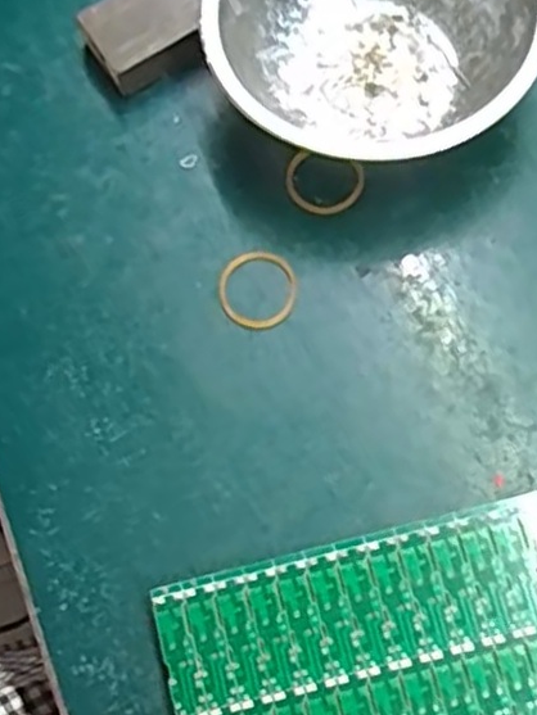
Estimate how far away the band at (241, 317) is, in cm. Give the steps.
Endpoints: (257, 250), (257, 332)
Actual size ≈ 3.2 cm
Size in the image = 332 - 250 = 82 px
Focal length ≈ 850 px
Depth = focal length × actual size / size in the image = 850 × 3.2 / 82 = 33.2 cm
